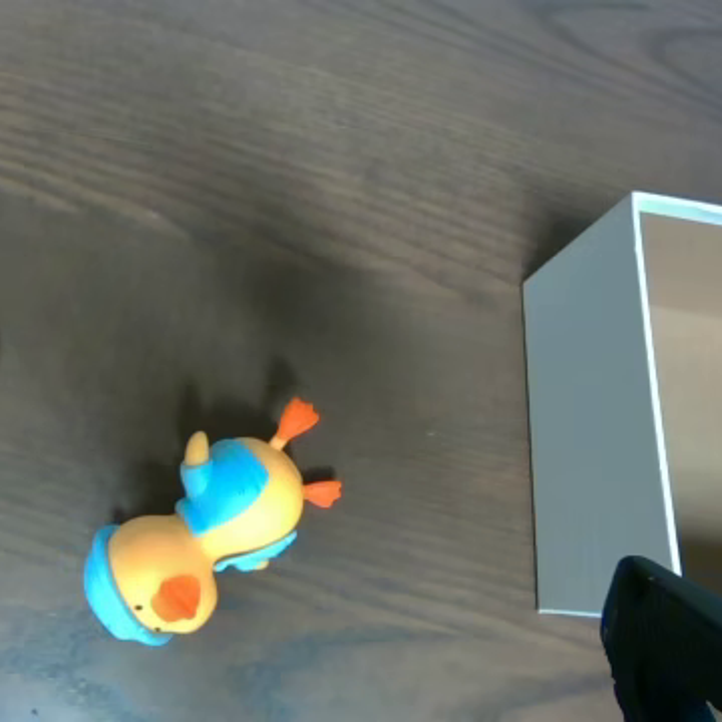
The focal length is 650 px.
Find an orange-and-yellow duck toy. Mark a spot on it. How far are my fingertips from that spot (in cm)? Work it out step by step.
Where the fingertips would meet: pixel (281, 592), depth ≈ 9.5 cm
Orange-and-yellow duck toy: pixel (157, 554), depth ≈ 26.0 cm
Ahead = object depth − fingertip depth = 26.0 − 9.5 = 16.5 cm
Right of the fingertips ≈ -5.1 cm
Down from the fingertips ≈ 4.3 cm
Straight-line distance = √(ahead² + right² + down²) = √(16.5² + (-5.1)² + 4.3²) = 17.8 cm
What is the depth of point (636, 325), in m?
0.279
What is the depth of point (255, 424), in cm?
33.4
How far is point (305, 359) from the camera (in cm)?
35.0
